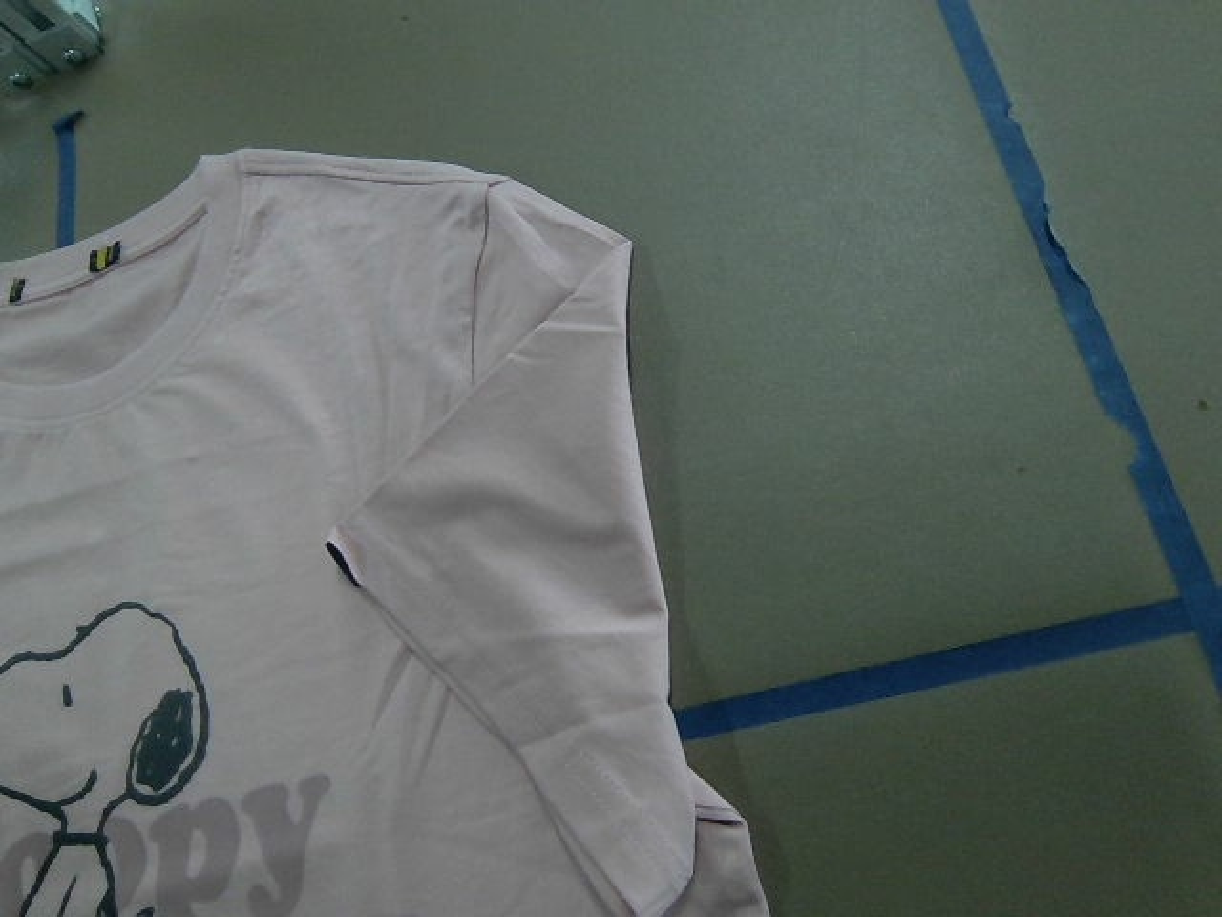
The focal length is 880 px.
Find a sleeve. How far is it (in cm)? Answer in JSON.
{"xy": [503, 545], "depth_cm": 31.0}
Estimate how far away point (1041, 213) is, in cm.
29.7
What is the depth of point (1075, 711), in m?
0.253
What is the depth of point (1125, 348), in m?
0.277
